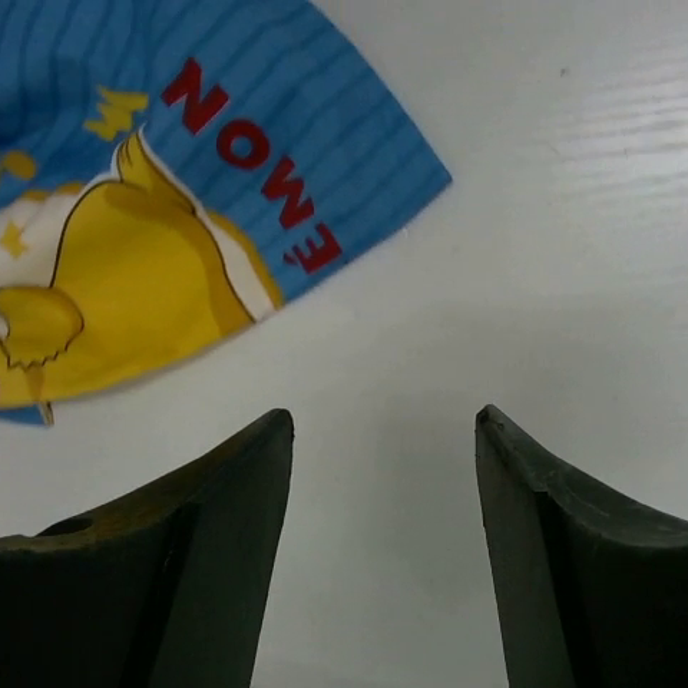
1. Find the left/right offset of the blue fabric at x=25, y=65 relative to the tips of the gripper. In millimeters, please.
160 millimeters left
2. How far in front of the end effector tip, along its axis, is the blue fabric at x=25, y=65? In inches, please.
Approx. 6.8 inches
